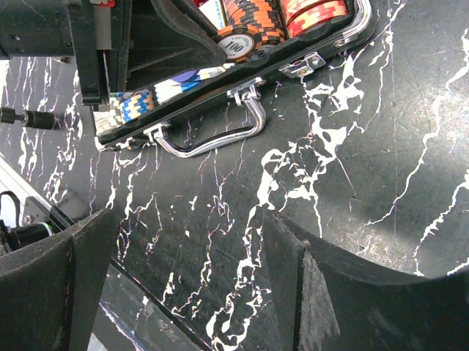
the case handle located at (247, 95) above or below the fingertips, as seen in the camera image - Above.
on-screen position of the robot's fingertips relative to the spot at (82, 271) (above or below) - Above.
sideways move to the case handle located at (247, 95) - Right by 44 mm.
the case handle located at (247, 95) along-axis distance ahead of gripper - 129 mm.
